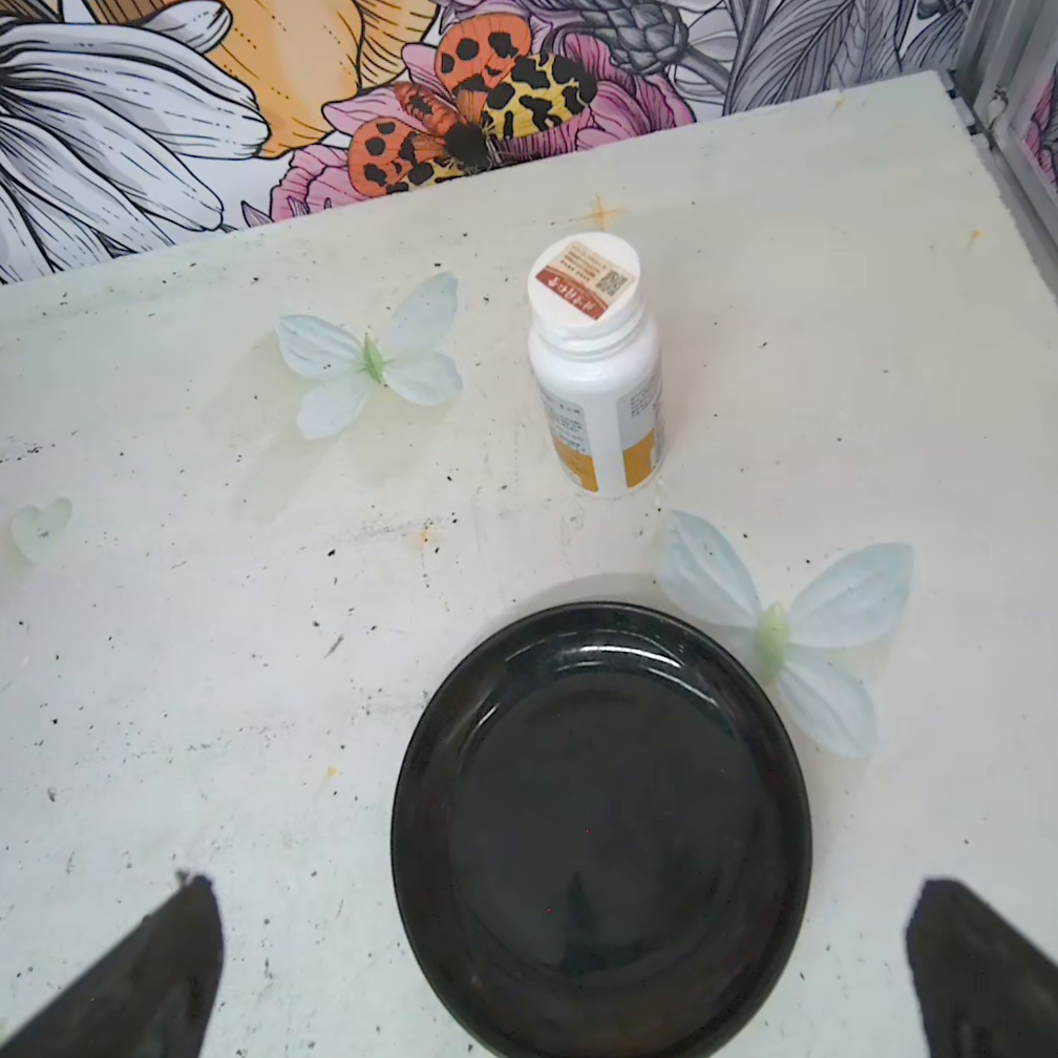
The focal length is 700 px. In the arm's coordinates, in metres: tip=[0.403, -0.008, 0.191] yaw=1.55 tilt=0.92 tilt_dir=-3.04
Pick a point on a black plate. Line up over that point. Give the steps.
Black plate: at (598, 834)
Going straight down, the gripper lands at: (636, 893)
Gap right in the picture ≈ -0.013 m
Gap up in the picture ≈ 0.019 m
Picture right, in the arm's axes = (cos(yaw), sin(yaw)) = (cos(1.55), sin(1.55)) = (0.021, 1.000)
Picture up, in the arm's axes = (-sin(yaw), cos(yaw)) = (-1.000, 0.021)
Move = gap right * picture right + gap up * picture up = -0.013 * (0.021, 1.000) + 0.019 * (-1.000, 0.021) = (-0.019, -0.013) m
Goal = tip + move = (0.403, -0.008) + (-0.019, -0.013) = (0.384, -0.021) m
Distance to move = sqrt((-0.019)^2 + (-0.013)^2) = 0.023 m
Lined up to begin with (within 0.02 m)? 0.023 >= 0.02, so no
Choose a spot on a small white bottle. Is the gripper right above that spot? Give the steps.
Small white bottle: at (595, 375)
Going straight down, the gripper lands at: (636, 893)
Gap right in the picture ≈ -0.002 m
Gap up in the picture ≈ 0.155 m
Picture right, in the arm's axes = (cos(yaw), sin(yaw)) = (cos(1.55), sin(1.55)) = (0.021, 1.000)
Picture up, in the arm's axes = (-sin(yaw), cos(yaw)) = (-1.000, 0.021)
Move = gap right * picture right + gap up * picture up = -0.002 * (0.021, 1.000) + 0.155 * (-1.000, 0.021) = (-0.155, 0.001) m
Goal = tip + move = (0.403, -0.008) + (-0.155, 0.001) = (0.248, -0.007) m
Distance to move = sqrt((-0.155)^2 + 0.001^2) = 0.155 m
Lined up (within 0.02 m)? 0.155 >= 0.02, so no
